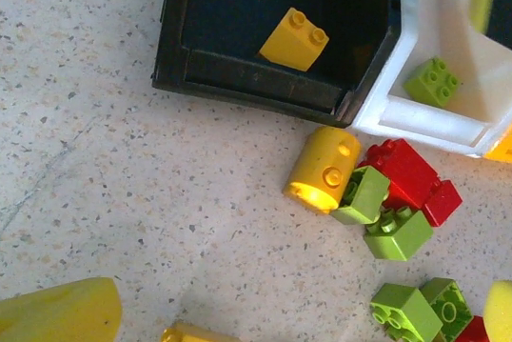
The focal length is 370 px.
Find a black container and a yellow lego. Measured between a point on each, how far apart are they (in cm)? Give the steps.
Black container: pixel (223, 8), depth ≈ 24.2 cm
Yellow lego: pixel (297, 43), depth ≈ 23.1 cm
Gap across the image ≈ 5.6 cm
Depth gap = 24.2 − 23.1 = 1.1 cm
Distance = √(gap across the image² + depth gap²) = √(5.6² + 1.1²) = 5.7 cm
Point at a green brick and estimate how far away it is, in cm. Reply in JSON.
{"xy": [443, 293], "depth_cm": 25.9}
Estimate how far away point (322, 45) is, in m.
0.236
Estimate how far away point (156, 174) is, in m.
0.209
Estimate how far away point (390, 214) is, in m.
0.256
